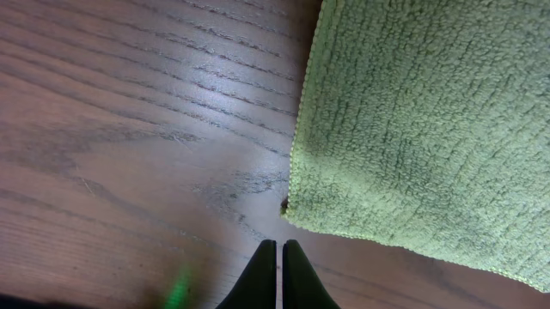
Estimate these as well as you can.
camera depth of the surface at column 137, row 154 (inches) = 5.2
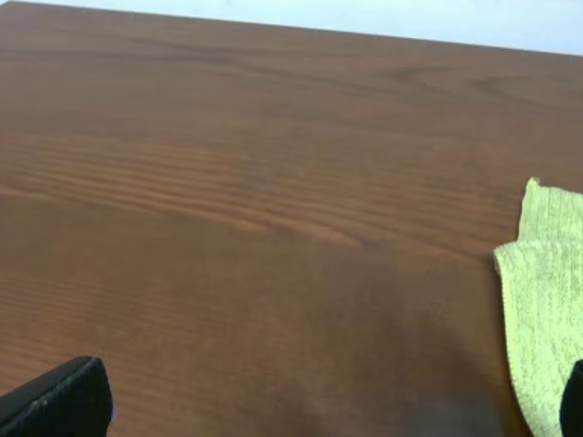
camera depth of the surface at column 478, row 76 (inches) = 19.3
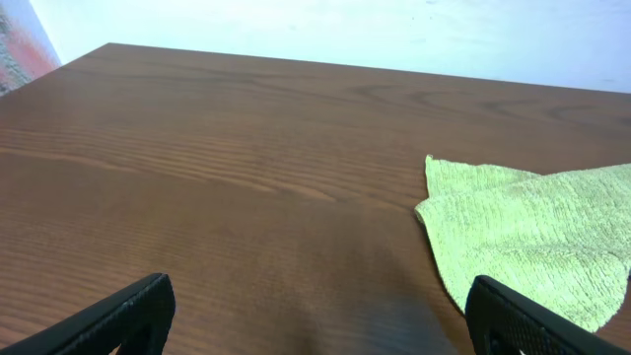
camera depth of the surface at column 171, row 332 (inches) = 8.8
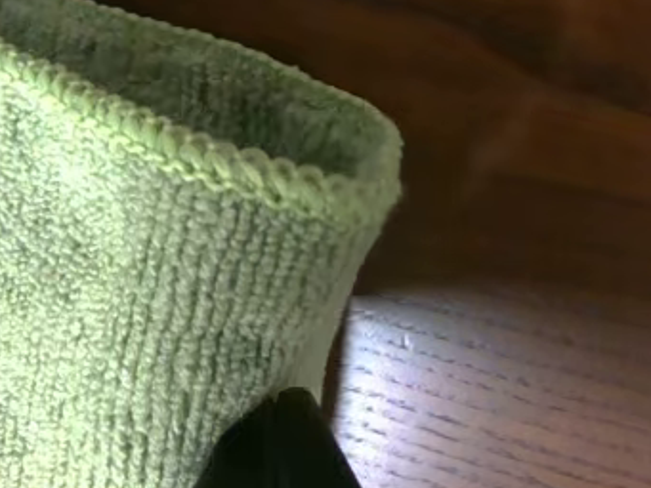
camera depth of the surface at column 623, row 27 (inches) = 3.5
